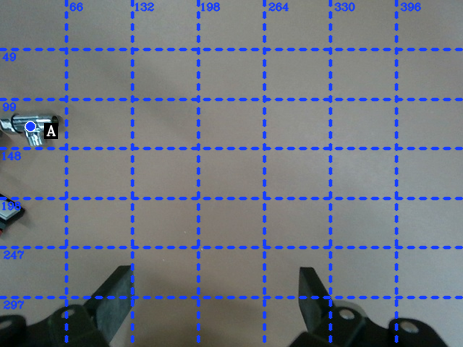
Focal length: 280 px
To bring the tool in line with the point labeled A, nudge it left.
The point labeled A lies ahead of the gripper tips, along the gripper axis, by 0.174m.
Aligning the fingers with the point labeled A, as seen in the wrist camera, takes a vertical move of 0.107m up.
